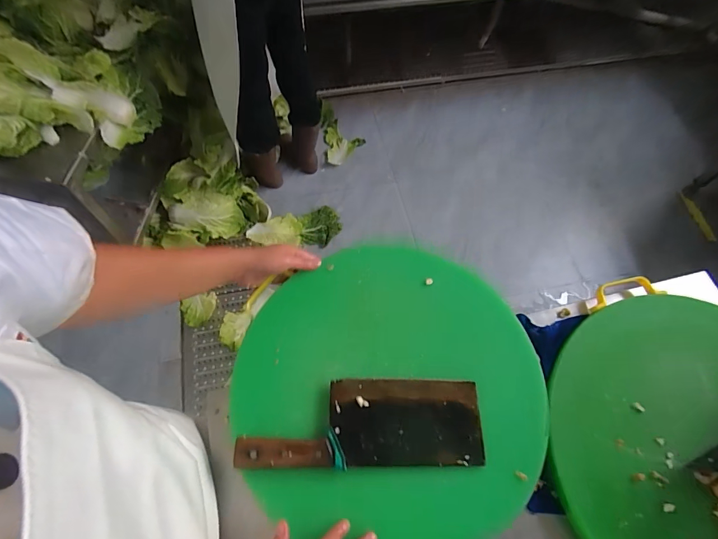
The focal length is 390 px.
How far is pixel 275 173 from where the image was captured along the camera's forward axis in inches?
60.94

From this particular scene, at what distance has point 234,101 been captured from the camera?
1.371m

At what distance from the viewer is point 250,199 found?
1601 mm

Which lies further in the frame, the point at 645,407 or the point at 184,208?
the point at 184,208

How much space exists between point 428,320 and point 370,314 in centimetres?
8.4

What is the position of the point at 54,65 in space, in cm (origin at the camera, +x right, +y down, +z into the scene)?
(-78.2, -52.4, 99.2)

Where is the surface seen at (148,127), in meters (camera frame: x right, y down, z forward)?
(-0.668, -0.451, 1.228)

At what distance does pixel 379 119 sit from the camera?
194.6cm

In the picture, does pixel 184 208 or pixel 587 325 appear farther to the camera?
pixel 184 208

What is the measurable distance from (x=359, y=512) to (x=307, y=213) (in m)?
1.347

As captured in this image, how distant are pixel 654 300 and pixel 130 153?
5.416 feet

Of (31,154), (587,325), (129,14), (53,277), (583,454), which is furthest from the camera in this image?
(129,14)

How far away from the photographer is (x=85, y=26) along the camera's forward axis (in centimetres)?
113.6

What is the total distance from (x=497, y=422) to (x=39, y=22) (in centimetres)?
135.5

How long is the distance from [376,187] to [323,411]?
1356 mm

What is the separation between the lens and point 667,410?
0.516 m

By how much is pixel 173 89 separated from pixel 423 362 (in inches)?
52.69

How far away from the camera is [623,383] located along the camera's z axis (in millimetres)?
534

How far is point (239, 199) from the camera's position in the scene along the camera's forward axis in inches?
62.06

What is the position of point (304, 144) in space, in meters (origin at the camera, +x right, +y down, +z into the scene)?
(-0.232, -0.536, 1.661)

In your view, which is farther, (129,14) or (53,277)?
(129,14)

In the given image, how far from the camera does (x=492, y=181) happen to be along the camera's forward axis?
5.567 ft

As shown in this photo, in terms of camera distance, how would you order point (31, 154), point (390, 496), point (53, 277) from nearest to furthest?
point (53, 277) → point (390, 496) → point (31, 154)
